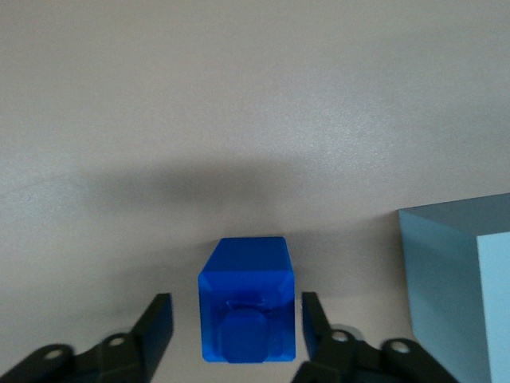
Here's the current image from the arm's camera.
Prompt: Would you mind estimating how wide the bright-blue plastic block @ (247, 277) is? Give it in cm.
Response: approximately 4.4 cm

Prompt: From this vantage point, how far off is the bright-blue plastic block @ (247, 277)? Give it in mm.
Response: approximately 141 mm

